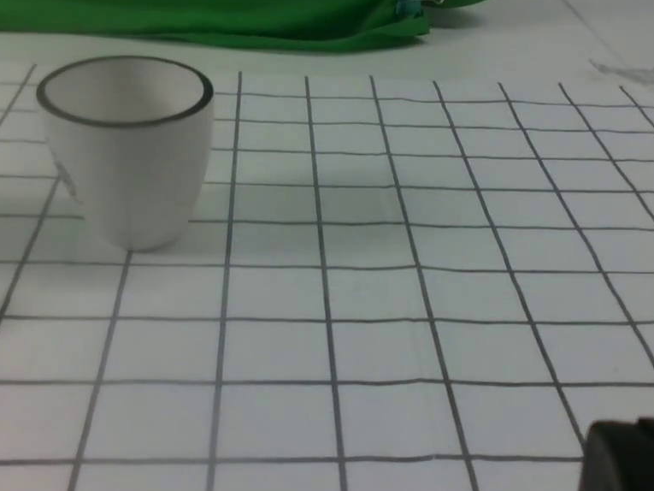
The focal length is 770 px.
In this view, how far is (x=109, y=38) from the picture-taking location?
2.002ft

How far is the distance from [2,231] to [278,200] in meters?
0.142

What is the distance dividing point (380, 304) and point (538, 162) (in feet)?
0.597

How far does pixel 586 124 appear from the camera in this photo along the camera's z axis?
21.17 inches

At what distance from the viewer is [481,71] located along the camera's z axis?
60.5cm

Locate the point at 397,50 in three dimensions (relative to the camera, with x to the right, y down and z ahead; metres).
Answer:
(0.056, -0.157, 0.628)

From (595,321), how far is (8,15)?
485 millimetres

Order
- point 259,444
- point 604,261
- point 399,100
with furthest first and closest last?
point 399,100, point 604,261, point 259,444

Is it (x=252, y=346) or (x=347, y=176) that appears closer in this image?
(x=252, y=346)

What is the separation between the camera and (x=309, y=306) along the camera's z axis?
0.363 meters

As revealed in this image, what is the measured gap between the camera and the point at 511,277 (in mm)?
389

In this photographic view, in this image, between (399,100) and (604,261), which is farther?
(399,100)

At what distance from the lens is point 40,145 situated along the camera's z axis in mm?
471

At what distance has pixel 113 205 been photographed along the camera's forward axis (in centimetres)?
36.1

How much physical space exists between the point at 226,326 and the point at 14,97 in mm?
266

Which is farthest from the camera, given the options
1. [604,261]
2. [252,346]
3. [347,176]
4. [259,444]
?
[347,176]

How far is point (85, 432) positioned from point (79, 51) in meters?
0.371

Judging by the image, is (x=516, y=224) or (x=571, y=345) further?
(x=516, y=224)

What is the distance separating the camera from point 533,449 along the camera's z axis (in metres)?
0.298

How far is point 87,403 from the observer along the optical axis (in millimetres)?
307

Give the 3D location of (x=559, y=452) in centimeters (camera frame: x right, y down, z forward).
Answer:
(9.0, 8.1, 29.6)

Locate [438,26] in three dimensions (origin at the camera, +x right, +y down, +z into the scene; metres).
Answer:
(0.097, -0.190, 0.679)

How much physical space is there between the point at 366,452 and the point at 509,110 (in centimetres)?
33.0
